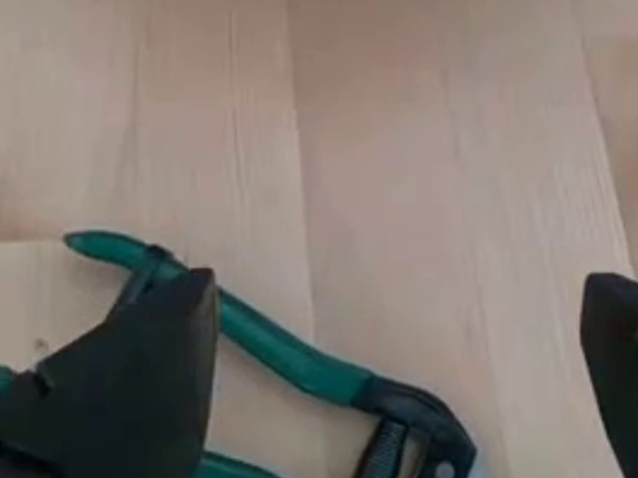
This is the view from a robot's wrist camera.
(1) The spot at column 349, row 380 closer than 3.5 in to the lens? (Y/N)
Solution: N
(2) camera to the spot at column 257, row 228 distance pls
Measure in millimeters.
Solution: 220 mm
